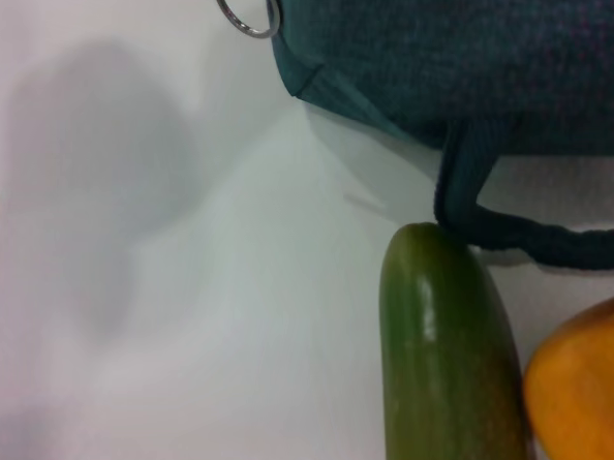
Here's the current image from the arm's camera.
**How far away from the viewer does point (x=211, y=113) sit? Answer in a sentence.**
Looking through the camera, point (x=211, y=113) is about 299 millimeters away.

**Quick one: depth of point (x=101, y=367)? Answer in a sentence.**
The z-distance from the camera to point (x=101, y=367) is 267 millimeters.

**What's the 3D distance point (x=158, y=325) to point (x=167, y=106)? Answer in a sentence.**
Going straight from point (x=158, y=325) to point (x=167, y=106) covers 108 millimeters.

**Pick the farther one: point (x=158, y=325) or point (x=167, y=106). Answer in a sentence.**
Comparing how far point (x=158, y=325) and point (x=167, y=106) are from the camera, the farther is point (x=167, y=106).

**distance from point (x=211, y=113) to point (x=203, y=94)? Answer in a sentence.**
Going straight from point (x=211, y=113) to point (x=203, y=94) covers 12 millimeters.

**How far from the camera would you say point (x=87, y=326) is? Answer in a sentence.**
From the lens, point (x=87, y=326) is about 275 millimeters away.

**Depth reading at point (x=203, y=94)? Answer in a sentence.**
Point (x=203, y=94) is at a depth of 305 millimeters.

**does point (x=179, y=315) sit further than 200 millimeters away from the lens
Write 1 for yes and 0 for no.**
1

